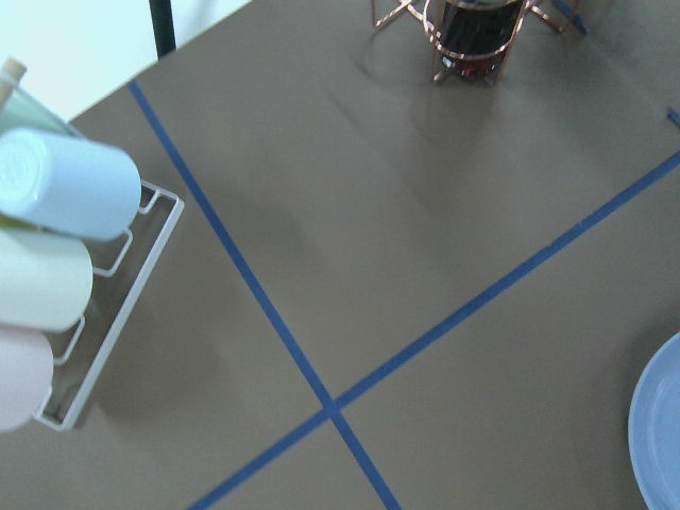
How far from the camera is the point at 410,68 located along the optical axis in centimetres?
53.2

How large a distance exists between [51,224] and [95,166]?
0.047m

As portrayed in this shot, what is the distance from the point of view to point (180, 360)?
47.2 centimetres

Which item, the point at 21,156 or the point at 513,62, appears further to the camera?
the point at 513,62

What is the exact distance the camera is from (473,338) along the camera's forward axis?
0.434 m

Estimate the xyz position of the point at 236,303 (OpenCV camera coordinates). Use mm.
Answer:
(-101, 44, 482)

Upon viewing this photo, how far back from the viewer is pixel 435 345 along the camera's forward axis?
0.437 meters

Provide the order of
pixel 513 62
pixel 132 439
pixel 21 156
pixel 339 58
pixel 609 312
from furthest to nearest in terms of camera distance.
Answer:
pixel 339 58, pixel 513 62, pixel 132 439, pixel 609 312, pixel 21 156

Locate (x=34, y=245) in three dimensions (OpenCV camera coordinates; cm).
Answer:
(-19.6, -0.8, 31.7)

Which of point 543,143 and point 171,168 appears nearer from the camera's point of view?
point 543,143

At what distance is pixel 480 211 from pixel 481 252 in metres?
0.041

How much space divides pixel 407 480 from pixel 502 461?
0.078 meters

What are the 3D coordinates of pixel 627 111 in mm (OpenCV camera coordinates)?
(278, -142, 477)

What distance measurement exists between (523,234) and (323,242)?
0.188 metres

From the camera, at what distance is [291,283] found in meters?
0.480

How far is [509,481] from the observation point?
39.3 centimetres

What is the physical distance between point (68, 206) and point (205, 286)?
19.1 centimetres

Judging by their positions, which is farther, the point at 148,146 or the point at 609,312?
the point at 148,146

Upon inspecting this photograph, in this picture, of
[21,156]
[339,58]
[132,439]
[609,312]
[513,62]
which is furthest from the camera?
[339,58]

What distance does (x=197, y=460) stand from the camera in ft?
1.440

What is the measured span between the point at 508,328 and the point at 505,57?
27.4cm

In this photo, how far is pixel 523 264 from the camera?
0.448m

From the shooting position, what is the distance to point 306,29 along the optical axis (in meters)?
0.570
